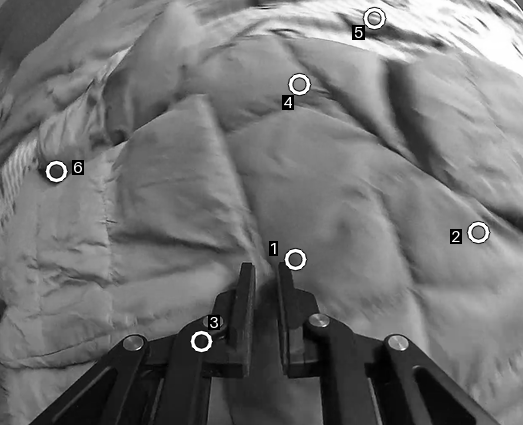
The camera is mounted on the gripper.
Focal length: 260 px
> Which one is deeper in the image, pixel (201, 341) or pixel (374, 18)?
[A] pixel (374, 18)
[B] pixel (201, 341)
A
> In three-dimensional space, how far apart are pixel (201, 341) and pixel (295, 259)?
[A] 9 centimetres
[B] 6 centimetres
B
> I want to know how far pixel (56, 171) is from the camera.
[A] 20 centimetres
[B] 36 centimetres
A
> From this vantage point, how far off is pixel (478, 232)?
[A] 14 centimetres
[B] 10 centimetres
B
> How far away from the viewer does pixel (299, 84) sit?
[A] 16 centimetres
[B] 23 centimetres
A
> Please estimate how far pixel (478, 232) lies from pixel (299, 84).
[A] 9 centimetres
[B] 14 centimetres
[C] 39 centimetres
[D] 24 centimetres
B
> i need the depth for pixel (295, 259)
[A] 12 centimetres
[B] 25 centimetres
A
